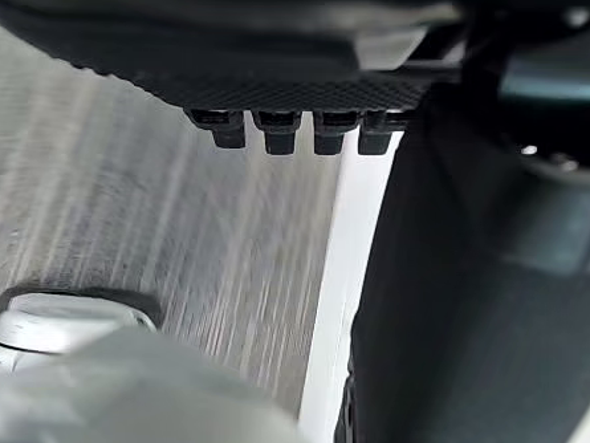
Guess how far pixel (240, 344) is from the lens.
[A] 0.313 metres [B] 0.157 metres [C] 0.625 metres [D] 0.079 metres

C

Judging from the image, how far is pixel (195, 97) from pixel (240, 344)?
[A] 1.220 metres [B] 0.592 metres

B

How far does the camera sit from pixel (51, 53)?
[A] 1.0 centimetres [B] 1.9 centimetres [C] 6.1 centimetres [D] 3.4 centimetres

C

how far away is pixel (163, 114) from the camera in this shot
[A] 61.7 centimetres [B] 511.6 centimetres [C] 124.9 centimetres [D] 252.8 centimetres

A

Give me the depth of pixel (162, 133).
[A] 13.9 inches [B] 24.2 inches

B

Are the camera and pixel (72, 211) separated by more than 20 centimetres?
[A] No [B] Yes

B

